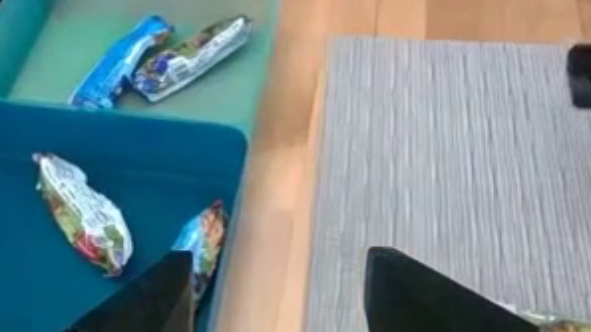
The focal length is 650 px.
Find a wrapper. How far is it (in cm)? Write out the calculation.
Position in the image: (86, 215)
Opposite edges: (62, 228), (98, 194)
Apparent size = sqrt((98 - 62)^2 + (228 - 194)^2) = 50 px
Physical size: about 3.9 cm
Distance = focal length * physical size / apparent size = 650 * 3.9 / 50 = 50.7 cm
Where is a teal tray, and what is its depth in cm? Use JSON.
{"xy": [78, 0], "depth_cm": 66.3}
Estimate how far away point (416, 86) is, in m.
0.577
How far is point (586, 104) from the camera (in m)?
0.425
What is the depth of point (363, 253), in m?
0.485
